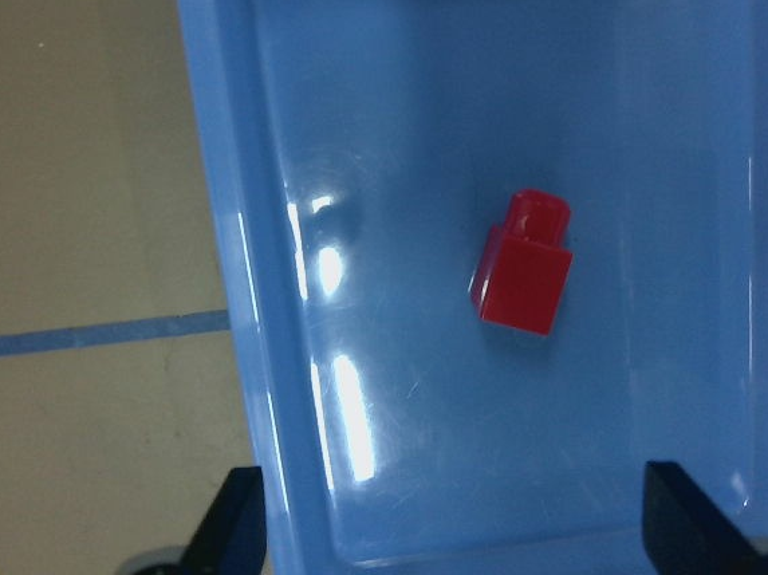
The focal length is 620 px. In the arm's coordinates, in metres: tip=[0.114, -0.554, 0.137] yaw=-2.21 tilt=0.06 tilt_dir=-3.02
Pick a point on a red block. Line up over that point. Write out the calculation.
Red block: pixel (519, 280)
Where the gripper would land: (417, 332)
Error right in the picture ≈ 0.041 m
Error up in the picture ≈ 0.030 m
Picture right, in the arm's axes = (cos(yaw), sin(yaw)) = (cos(-2.21), sin(-2.21)) = (-0.597, -0.803)
Picture up, in the arm's axes = (-sin(yaw), cos(yaw)) = (0.803, -0.597)
Move = error right × picture right + error up × picture up = 0.041 × (-0.597, -0.803) + 0.030 × (0.803, -0.597) = (0.000, -0.051) m
Goal = tip + move = (0.114, -0.554) + (0.000, -0.051) = (0.114, -0.605) m
Length of the move = √(0.000² + (-0.051)²) = 0.051 m
Already lined up (within 0.02 m)? 0.051 ≥ 0.02, so no
